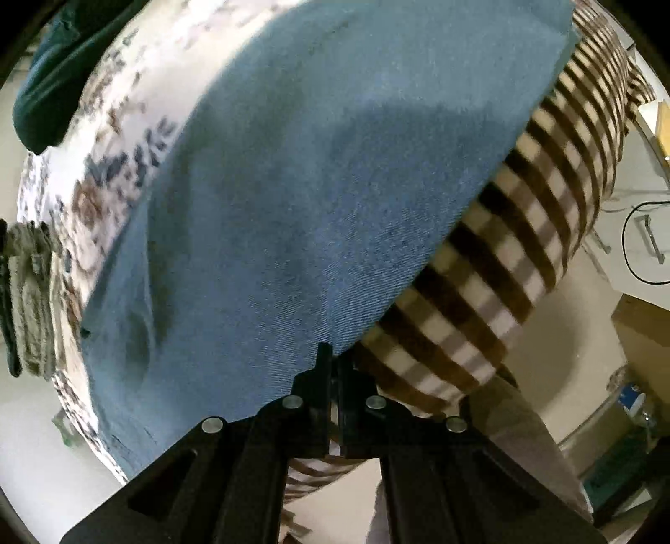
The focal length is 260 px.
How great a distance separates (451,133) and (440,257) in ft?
0.191

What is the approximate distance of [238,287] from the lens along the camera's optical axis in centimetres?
14.2

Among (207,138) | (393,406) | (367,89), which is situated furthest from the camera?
(207,138)

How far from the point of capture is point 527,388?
15.65 inches

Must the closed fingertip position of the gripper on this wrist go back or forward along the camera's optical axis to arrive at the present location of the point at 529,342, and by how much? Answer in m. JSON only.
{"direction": "forward", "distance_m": 0.260}

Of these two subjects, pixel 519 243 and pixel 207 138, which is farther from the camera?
pixel 207 138

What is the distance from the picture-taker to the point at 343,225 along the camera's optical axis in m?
0.115

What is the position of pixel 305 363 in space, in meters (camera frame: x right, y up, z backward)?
(-0.014, -0.042, -0.126)

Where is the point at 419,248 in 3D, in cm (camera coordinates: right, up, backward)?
(3.6, 1.4, -10.4)

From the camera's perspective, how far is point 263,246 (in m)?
0.135

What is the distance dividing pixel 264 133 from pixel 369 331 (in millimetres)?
126

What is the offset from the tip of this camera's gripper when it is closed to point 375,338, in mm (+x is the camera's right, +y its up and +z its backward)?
(18, 10, 13)

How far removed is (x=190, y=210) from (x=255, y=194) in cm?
5.9

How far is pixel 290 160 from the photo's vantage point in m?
0.126

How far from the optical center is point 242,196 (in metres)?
0.138

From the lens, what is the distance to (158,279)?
16.9cm

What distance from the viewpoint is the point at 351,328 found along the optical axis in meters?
0.115

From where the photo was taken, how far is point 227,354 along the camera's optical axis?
0.482 feet

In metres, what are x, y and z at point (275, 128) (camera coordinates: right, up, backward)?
(-0.034, 0.089, -0.127)

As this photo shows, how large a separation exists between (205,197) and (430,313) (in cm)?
15.2

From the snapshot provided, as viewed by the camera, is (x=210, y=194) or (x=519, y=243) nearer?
(x=519, y=243)

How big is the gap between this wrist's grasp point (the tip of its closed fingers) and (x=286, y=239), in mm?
63

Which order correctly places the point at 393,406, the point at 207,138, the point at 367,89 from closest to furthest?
the point at 393,406 → the point at 367,89 → the point at 207,138

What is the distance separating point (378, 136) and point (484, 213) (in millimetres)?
60

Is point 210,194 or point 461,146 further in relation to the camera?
point 210,194

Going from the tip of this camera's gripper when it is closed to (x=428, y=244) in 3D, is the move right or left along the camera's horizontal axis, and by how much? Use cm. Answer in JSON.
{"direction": "right", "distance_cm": 3.9}

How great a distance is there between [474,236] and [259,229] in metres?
0.109
